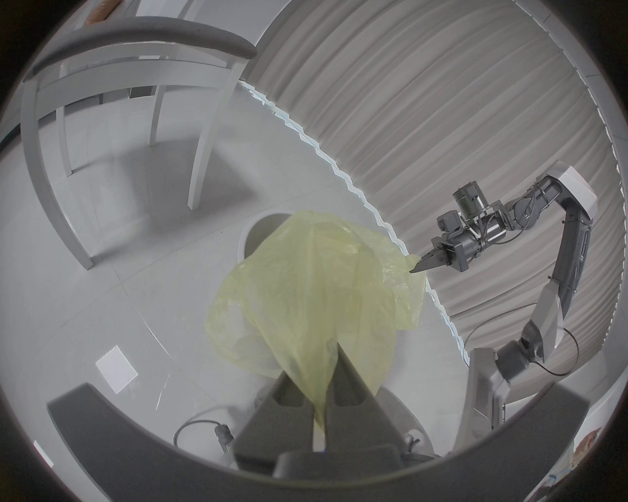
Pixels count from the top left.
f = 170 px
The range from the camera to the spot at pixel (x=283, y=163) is 0.88 metres.
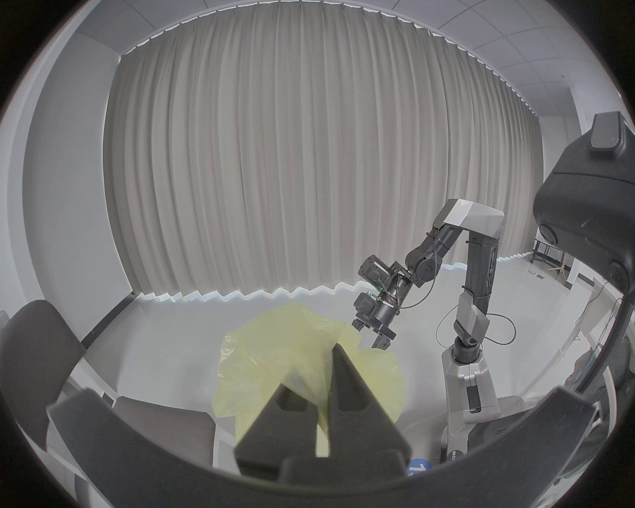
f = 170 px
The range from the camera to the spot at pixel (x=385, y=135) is 1.12 metres.
